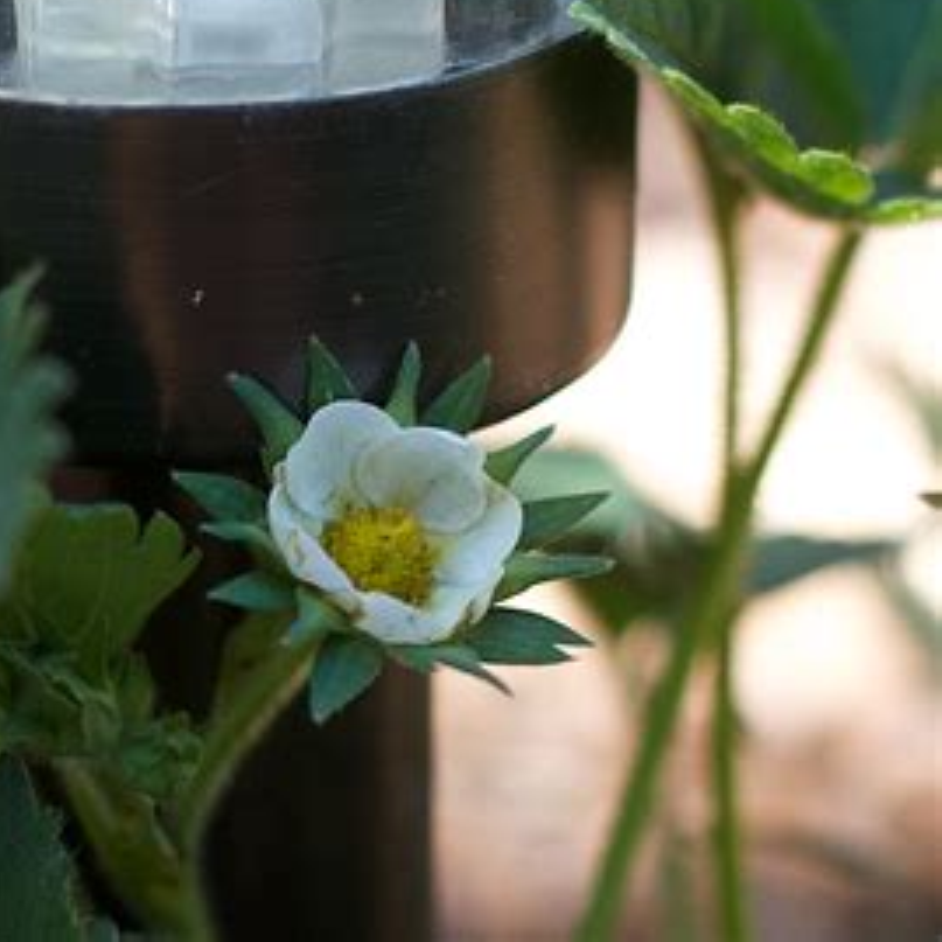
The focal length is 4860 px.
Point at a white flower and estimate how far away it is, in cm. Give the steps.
Location: (393, 523)
Opposite edges: (292, 449), (492, 597)
Apparent size = sqrt((492 - 292)^2 + (597 - 449)^2) = 249 px
Actual size ≈ 1.9 cm
Depth = focal length * actual size / apparent size = 4860 * 1.9 / 249 = 37.1 cm
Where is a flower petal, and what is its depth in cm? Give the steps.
Location: (425, 478)
Opposite edges: (358, 460), (485, 492)
Apparent size = sqrt((485 - 358)^2 + (492 - 460)^2) = 131 px
Actual size ≈ 1.0 cm
Depth = focal length * actual size / apparent size = 4860 * 1.0 / 131 = 37.1 cm
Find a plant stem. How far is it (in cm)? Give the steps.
Location: (239, 726)
Opposite edges: (176, 835), (316, 632)
Apparent size = sqrt((316 - 176)^2 + (835 - 632)^2) = 247 px
Actual size ≈ 2.0 cm
Depth = focal length * actual size / apparent size = 4860 * 2.0 / 247 = 39.4 cm
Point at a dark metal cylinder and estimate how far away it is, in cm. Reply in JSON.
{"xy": [285, 236], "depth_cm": 38.6}
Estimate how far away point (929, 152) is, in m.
0.441
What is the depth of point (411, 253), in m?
0.392
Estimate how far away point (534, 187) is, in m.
0.398
